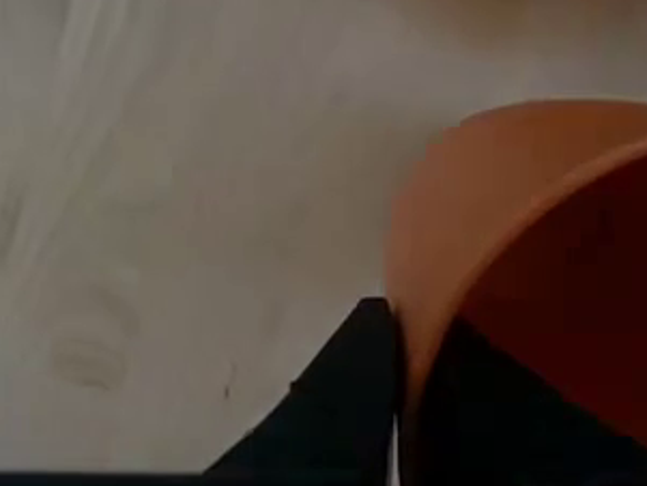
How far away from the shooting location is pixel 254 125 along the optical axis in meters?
0.22

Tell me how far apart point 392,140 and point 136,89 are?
81mm

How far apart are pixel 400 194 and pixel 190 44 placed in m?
0.08

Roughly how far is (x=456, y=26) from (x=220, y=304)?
0.11 meters

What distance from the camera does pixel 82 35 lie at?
0.696 feet

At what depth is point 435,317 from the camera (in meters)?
0.09

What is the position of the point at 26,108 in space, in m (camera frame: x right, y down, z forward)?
(-0.093, -0.042, 0.215)

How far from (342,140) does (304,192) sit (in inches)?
0.79

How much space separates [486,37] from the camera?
21.3 centimetres

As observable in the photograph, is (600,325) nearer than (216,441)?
Yes

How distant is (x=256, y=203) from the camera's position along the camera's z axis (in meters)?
0.22

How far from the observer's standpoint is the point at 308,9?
0.21m

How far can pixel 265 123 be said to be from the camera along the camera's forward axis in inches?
8.50

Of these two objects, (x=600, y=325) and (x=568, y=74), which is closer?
(x=600, y=325)

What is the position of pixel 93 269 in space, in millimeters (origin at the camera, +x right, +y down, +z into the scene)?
(-73, 8, 222)

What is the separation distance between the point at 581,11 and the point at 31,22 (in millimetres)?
171

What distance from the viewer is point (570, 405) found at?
7.1cm

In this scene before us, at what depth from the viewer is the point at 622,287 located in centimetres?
15.5

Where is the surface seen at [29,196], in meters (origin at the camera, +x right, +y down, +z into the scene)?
(-0.093, -0.015, 0.219)

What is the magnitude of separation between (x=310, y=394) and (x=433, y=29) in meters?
0.17
